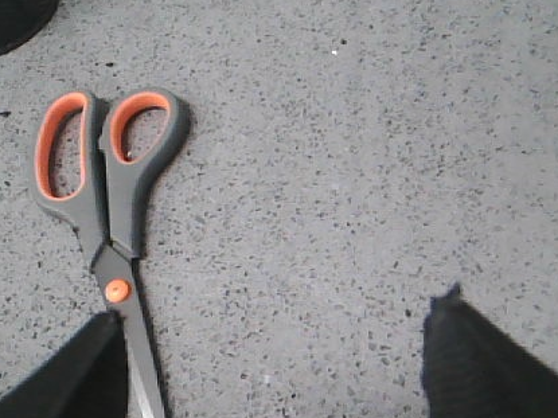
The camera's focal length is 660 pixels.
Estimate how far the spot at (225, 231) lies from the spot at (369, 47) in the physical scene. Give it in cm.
Roughly 12.4 cm.
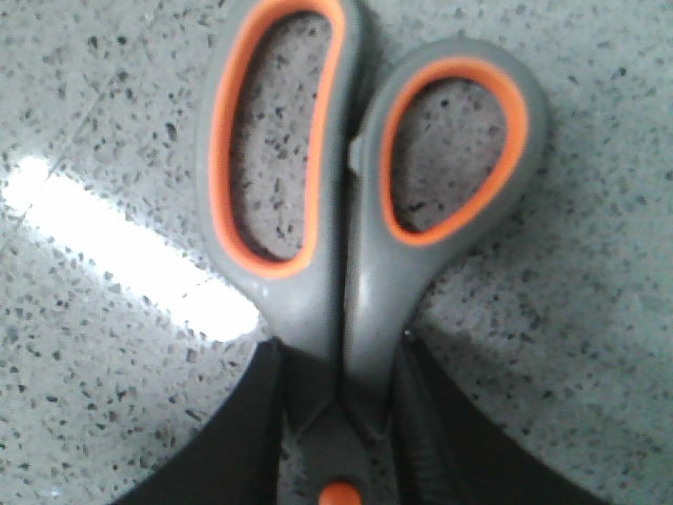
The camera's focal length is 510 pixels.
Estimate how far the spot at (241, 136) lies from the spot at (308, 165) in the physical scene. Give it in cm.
Roughly 1.9 cm.
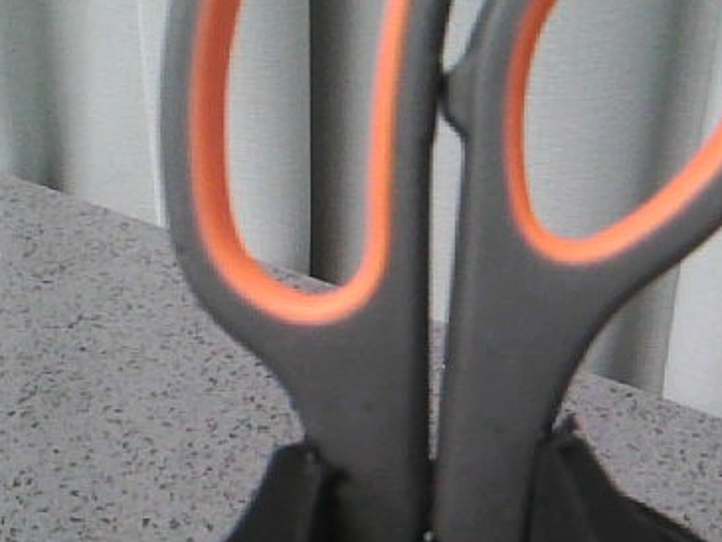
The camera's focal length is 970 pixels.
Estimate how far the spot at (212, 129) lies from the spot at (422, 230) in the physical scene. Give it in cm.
Roughly 3.0 cm.
